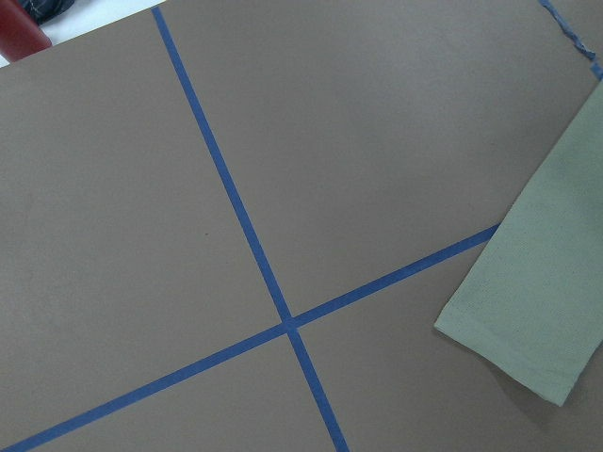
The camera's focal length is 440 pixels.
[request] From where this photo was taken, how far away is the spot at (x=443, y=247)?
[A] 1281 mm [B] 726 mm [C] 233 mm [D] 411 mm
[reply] [D]
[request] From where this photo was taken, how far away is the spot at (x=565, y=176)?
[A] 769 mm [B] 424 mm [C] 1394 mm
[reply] [B]
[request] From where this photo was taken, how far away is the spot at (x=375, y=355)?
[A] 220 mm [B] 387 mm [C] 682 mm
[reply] [B]
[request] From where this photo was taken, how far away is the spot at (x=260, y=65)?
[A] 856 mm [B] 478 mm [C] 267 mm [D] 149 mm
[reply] [B]
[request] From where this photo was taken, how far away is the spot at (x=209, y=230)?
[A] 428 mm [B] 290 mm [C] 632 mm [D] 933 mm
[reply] [A]
